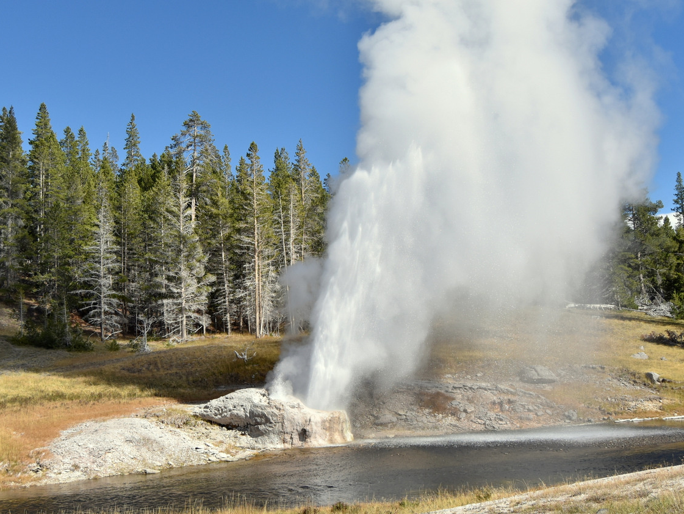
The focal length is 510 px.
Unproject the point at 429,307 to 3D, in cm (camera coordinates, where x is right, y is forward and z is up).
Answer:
(584, 3494, -334)

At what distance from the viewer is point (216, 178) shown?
63391 millimetres

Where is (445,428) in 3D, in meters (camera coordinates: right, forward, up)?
(5.84, 29.72, -9.65)

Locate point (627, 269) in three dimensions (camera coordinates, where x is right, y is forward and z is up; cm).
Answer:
(3478, 6346, -143)

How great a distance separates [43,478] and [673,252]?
73456 millimetres

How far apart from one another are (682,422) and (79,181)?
62.2 meters

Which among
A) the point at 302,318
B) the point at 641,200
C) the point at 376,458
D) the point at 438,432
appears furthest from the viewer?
the point at 641,200

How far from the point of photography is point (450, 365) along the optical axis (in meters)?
37.4

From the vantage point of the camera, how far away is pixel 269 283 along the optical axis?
186ft

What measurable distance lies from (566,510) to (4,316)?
6212 cm

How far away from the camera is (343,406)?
30.1 metres

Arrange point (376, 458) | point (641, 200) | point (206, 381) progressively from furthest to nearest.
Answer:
point (641, 200) → point (206, 381) → point (376, 458)

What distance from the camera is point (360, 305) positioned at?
29992mm

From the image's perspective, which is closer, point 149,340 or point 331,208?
point 331,208

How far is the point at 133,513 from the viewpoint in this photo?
635 inches

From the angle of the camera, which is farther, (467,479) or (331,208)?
(331,208)

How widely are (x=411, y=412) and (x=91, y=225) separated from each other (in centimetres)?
4350

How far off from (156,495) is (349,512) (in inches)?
317

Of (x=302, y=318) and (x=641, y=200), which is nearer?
(x=302, y=318)

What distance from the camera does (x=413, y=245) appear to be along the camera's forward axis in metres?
33.8

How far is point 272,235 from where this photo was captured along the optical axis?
56.8m

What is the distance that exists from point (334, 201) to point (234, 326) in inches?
1470

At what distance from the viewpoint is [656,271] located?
69.3 metres
